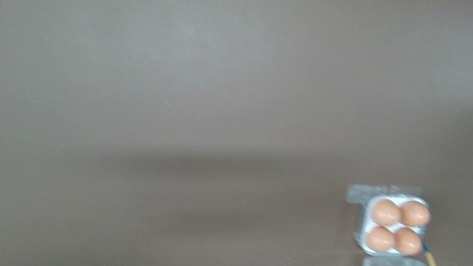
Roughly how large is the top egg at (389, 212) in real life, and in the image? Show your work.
Real span: about 4.2 cm
Endpoints: (372, 212), (400, 212)
Span in pixels = 400 - 372 = 28 px
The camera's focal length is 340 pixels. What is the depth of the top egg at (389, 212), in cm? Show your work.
Depth = focal length * real span / span in pixels = 340 * 4.2 / 28 = 51.0 cm
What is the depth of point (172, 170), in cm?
50.2
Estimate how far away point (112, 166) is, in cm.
48.9
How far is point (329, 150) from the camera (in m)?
0.527
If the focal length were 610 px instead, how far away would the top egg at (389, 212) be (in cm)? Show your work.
Depth = focal length * real span / span in pixels = 610 * 4.2 / 28 = 91.5 cm
